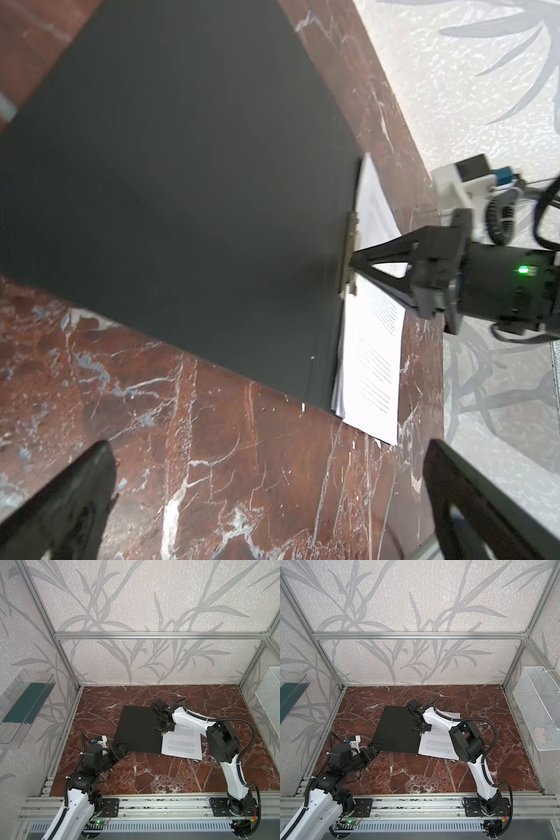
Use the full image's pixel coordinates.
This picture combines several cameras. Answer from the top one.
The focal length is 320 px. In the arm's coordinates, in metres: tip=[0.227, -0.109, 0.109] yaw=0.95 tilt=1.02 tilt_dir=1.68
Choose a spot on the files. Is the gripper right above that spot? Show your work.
Files: at (374, 369)
Where the gripper would land: (111, 408)
Error right in the picture ≈ 0.335 m
Error up in the picture ≈ -0.016 m (measured in the arm's xy plane; from this camera angle, the point appears above the landing spot)
Picture right, in the arm's axes = (cos(yaw), sin(yaw)) = (cos(0.95), sin(0.95)) = (0.582, 0.813)
Picture up, in the arm's axes = (-sin(yaw), cos(yaw)) = (-0.813, 0.582)
Move = error right · picture right + error up · picture up = 0.335 · (0.582, 0.813) + (-0.016) · (-0.813, 0.582) = (0.208, 0.263) m
Goal = tip + move = (0.227, -0.109) + (0.208, 0.263) = (0.435, 0.154) m
Length of the move = √(0.208² + 0.263²) = 0.335 m
Lined up (within 0.02 m)? 0.335 ≥ 0.02, so no
